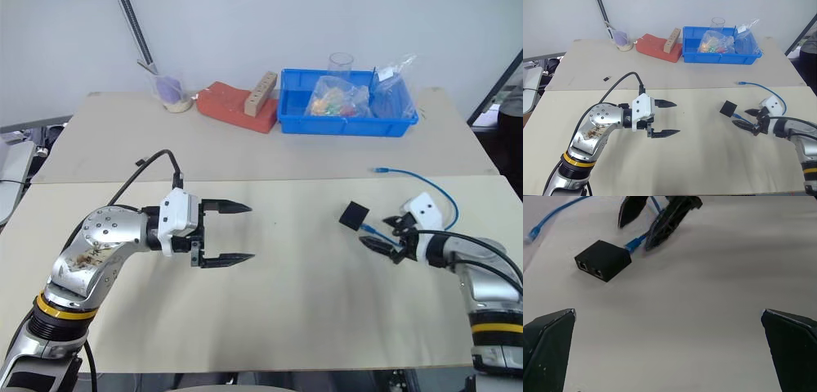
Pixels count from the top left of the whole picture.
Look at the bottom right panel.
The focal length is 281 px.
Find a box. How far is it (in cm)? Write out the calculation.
Position in the image: (602, 259)
Opposite edges: (586, 273), (618, 247)
Size in pixels = √((618 − 586)² + (273 − 247)²) = 41 px
True size ≈ 5.0 cm
Depth = focal length × true size ÷ size in pixels = 281 × 5.0 ÷ 41 = 34.3 cm
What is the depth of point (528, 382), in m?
0.063
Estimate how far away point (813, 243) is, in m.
0.314
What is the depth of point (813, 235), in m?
0.324
